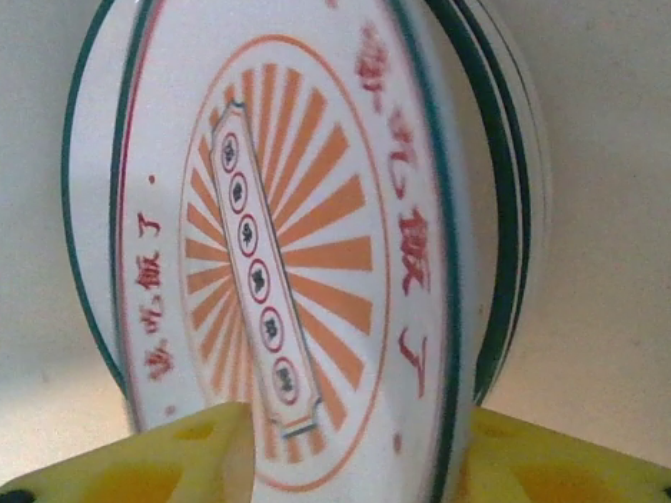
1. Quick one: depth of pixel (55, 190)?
~22.6 cm
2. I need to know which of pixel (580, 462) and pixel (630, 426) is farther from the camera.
pixel (630, 426)
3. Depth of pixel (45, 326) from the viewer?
~23.1 cm
